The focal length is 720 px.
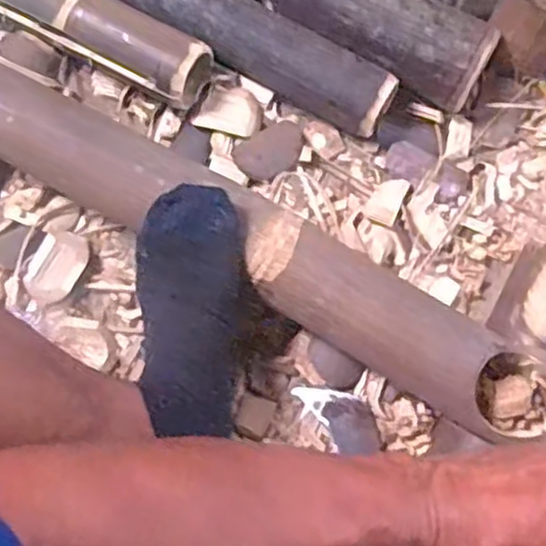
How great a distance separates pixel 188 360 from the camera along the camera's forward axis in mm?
608

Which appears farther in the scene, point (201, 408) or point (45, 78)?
point (45, 78)

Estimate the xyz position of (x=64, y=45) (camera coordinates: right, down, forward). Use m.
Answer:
(-0.196, -0.217, 0.664)

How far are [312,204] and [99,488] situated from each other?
0.406 m

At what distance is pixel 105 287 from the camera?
652 mm

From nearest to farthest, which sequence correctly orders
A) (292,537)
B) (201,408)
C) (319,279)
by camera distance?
(292,537) < (319,279) < (201,408)

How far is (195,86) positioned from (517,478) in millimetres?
447

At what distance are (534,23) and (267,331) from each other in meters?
0.357

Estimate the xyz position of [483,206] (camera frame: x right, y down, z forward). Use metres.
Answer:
(0.195, -0.063, 0.655)

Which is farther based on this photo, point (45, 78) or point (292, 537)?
point (45, 78)

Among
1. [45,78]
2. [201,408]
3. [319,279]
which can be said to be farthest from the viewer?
[45,78]

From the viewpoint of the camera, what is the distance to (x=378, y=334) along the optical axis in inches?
21.70

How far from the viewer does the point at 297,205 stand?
2.196 feet

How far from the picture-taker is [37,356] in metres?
0.433

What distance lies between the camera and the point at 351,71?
0.630 meters

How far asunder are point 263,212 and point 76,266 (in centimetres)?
19.3

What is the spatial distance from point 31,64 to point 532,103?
1.591 ft

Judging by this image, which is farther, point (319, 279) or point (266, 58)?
point (266, 58)

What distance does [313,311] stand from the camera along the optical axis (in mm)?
560

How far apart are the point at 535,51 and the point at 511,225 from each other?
6.26 inches

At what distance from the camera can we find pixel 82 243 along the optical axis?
66.3 centimetres

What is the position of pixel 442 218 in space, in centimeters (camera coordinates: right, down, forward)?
(15.4, -5.1, 64.3)

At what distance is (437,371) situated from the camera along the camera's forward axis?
0.543 meters
